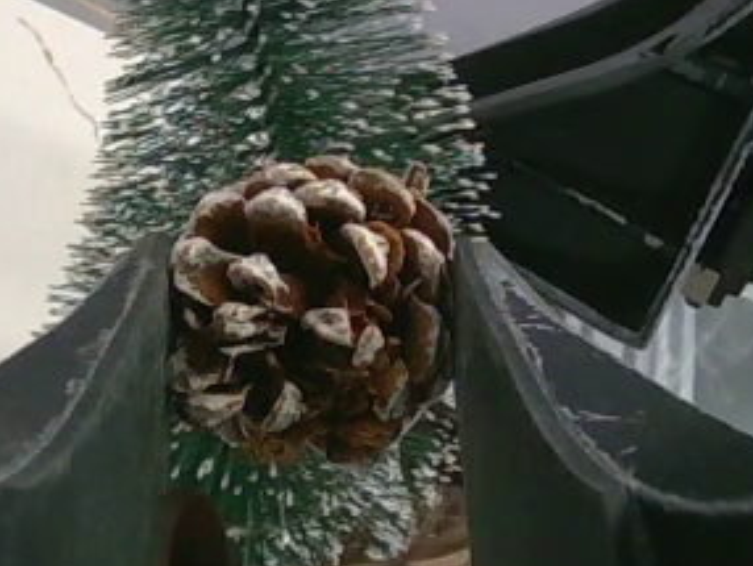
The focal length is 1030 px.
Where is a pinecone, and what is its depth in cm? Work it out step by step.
Pixel: (311, 267)
Edges: (176, 306), (442, 312)
Size in the image = sqrt((442 - 176)^2 + (312 - 306)^2) = 266 px
Physical size ≈ 3.4 cm
Distance from the camera = focal length * physical size / size in the image = 1030 * 3.4 / 266 = 13.2 cm
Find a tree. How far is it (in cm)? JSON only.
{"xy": [269, 38], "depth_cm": 18.1}
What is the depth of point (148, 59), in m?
0.184
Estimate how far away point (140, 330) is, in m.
0.109
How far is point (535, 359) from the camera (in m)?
0.096
